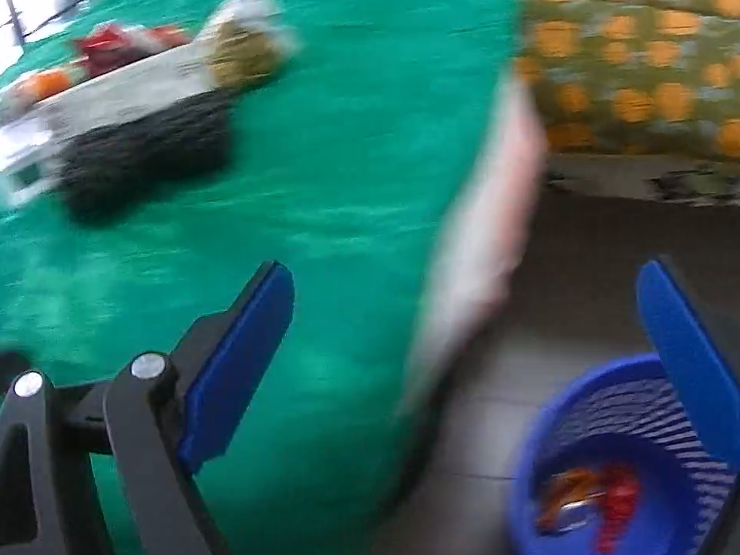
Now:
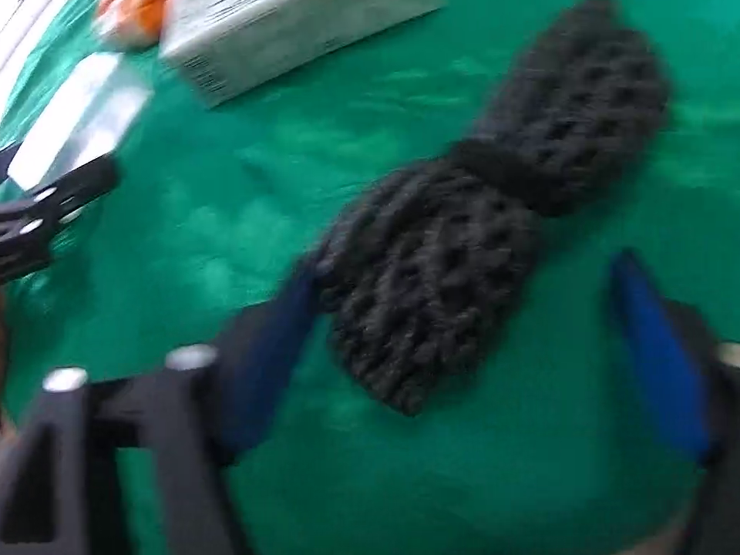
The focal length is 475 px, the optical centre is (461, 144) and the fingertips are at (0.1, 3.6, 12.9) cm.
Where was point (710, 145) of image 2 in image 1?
[371, 228]
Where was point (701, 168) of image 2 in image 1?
[360, 242]
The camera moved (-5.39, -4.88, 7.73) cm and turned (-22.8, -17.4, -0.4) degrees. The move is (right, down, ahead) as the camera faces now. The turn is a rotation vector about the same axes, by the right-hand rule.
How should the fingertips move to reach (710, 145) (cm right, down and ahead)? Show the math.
Same point in image 1: (371, 228)
Lens distortion: too large to triangulate
Depth: about 13.7 cm
Right of the camera: about 8.0 cm
Down from the camera: about 0.0 cm
Offset = (right, down, depth) - fingertips = (8.0, 0.0, 13.7) - (0.1, 3.6, 12.9) = (7.9, -3.6, 0.8) cm
Between the fingers? no
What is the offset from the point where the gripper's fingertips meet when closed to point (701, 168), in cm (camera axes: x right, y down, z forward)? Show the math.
Same point in image 1: (360, 242)
Lens distortion: too large to triangulate
Depth: about 13.4 cm
Right of the camera: about 7.4 cm
Down from the camera: about 0.7 cm
Offset = (right, down, depth) - fingertips = (7.4, 0.7, 13.4) - (0.1, 3.6, 12.9) = (7.3, -2.9, 0.5) cm
Between the fingers? no
